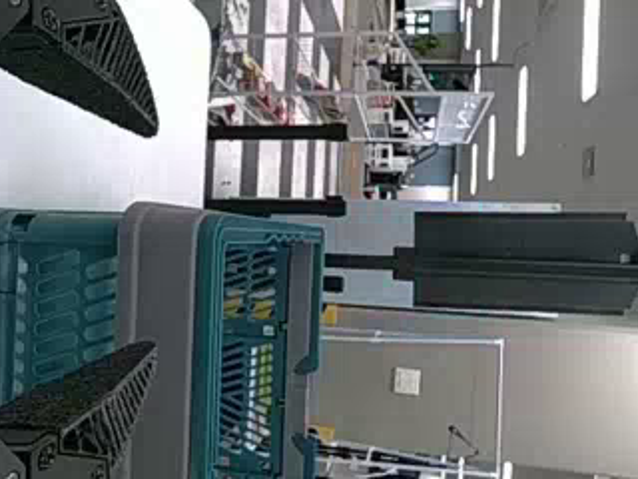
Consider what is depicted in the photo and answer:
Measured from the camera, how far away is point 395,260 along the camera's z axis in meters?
1.421

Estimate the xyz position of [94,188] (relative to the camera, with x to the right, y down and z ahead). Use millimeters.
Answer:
(-240, -55, 465)

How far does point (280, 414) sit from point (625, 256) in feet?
4.216

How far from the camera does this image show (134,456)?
23.4cm

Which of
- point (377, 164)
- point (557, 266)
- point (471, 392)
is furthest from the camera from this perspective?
point (377, 164)

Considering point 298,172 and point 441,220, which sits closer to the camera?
point 441,220

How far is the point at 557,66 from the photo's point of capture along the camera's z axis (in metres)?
4.624

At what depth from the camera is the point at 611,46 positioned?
3.554 m

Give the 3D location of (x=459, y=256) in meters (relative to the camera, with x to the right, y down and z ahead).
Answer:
(0.456, 0.055, 1.388)

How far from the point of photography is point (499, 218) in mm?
1466

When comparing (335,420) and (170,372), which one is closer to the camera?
(170,372)

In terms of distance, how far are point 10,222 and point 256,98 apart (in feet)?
6.159

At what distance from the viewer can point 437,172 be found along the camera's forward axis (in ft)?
18.330

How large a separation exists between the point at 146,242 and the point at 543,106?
550.2 cm

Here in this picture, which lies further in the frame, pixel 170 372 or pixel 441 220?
pixel 441 220

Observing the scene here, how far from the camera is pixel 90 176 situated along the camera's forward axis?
1.502 feet

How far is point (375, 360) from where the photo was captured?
2188 mm

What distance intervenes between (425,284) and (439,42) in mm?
5922

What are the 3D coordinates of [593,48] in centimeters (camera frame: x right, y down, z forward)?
(247.2, -171.7, 379.7)

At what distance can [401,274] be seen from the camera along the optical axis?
1.435 metres

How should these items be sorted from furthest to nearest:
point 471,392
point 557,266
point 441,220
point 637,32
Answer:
point 637,32, point 471,392, point 441,220, point 557,266

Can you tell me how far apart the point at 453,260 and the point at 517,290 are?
0.250 meters

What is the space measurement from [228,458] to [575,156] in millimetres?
4264
